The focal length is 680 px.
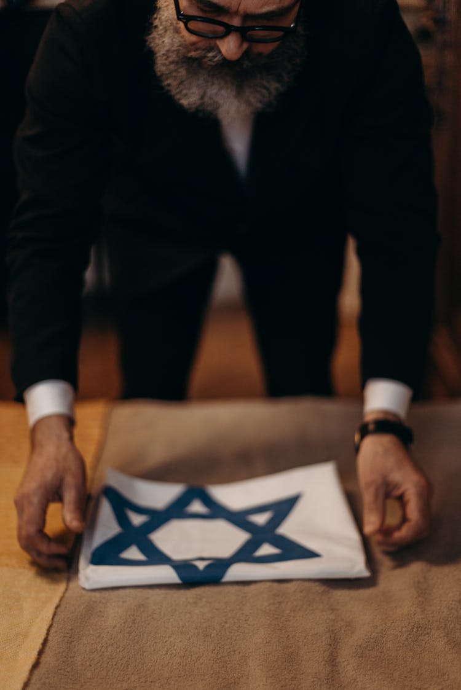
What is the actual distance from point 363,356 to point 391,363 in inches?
1.8

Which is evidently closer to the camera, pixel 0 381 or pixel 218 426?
pixel 218 426

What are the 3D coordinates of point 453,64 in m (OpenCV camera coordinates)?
(0.51, -0.64, 1.55)

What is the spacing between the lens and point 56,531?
822mm

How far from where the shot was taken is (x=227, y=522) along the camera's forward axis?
0.84 m

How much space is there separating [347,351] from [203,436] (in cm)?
146

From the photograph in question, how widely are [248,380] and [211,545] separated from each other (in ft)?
4.84

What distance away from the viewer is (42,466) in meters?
0.77

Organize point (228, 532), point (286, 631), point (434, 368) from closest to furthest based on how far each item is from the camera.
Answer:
point (286, 631) → point (228, 532) → point (434, 368)

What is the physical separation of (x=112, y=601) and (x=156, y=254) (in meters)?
0.61

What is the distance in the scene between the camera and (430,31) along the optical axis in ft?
4.84

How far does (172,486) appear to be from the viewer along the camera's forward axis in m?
0.91

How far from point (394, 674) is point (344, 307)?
7.22 feet

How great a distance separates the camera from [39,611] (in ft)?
2.28

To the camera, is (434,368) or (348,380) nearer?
(434,368)

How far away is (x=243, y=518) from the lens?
0.85 meters

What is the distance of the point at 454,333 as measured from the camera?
5.92ft

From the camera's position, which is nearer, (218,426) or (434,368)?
(218,426)

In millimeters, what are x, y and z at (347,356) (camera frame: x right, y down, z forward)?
(415, 39, 2396)

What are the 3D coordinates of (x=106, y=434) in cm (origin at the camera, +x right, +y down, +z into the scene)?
(-19, 14, 106)

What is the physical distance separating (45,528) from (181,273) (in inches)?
19.7

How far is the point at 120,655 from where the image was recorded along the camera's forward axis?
0.64 metres

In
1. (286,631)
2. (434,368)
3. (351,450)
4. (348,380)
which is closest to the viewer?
(286,631)
